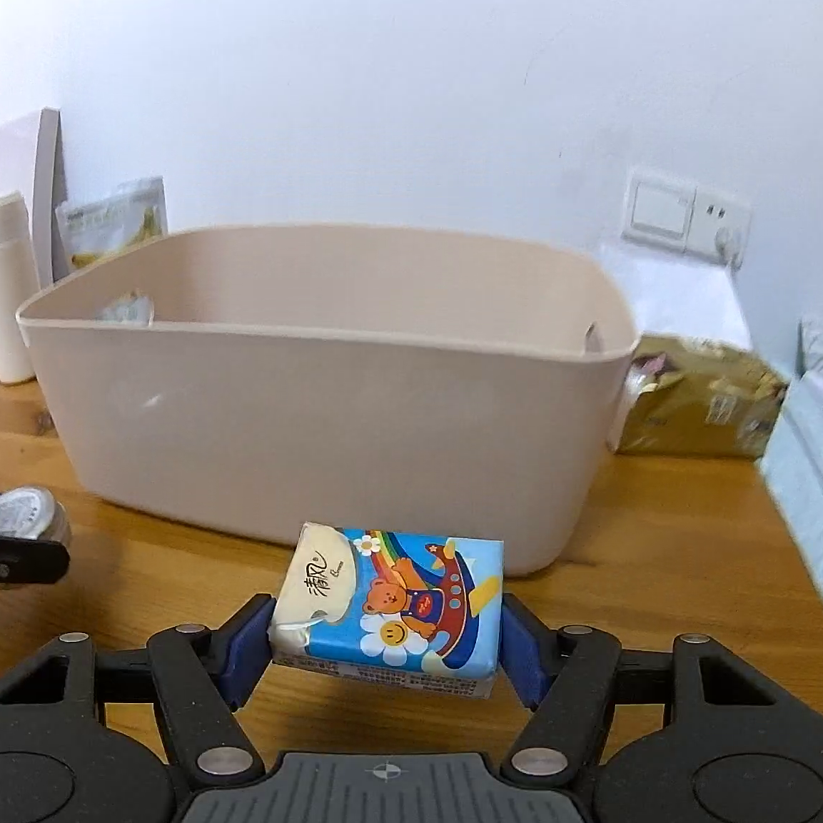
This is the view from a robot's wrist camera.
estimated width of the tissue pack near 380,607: 5 cm.
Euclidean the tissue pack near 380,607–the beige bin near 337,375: 8 cm.
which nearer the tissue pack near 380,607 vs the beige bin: The tissue pack.
